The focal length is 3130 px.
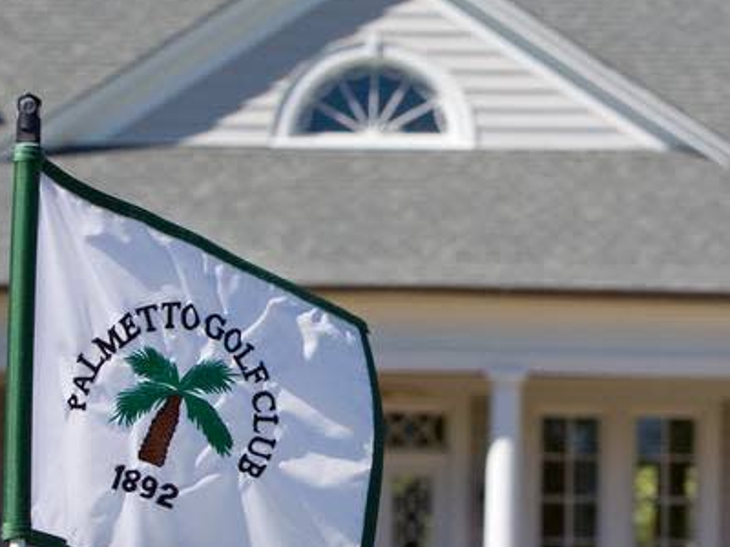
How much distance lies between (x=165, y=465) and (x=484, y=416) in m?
17.1

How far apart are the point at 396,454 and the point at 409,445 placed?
14cm

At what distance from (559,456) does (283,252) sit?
336 centimetres

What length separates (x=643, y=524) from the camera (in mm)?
27960

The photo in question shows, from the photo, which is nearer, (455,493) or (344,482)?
(344,482)

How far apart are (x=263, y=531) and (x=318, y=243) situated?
51.0ft

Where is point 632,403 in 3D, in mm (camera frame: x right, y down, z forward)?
(2404, 1174, 28086)

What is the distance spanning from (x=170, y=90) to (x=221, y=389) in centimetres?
1736

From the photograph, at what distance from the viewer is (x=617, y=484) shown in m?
28.0

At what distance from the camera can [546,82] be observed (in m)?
28.4

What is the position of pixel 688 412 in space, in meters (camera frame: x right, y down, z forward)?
(2.91, 1.26, 28.05)

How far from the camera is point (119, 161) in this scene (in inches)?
1116

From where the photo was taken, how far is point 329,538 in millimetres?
11509

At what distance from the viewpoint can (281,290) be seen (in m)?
11.5

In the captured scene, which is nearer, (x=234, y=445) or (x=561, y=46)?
(x=234, y=445)

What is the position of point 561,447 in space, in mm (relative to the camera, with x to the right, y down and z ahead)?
(1771, 1574, 28221)

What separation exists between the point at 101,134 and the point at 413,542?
4673mm

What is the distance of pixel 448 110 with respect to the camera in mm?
28536

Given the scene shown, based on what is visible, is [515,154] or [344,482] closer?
[344,482]

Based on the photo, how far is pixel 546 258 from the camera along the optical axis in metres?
26.5

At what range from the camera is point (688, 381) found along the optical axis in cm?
2791
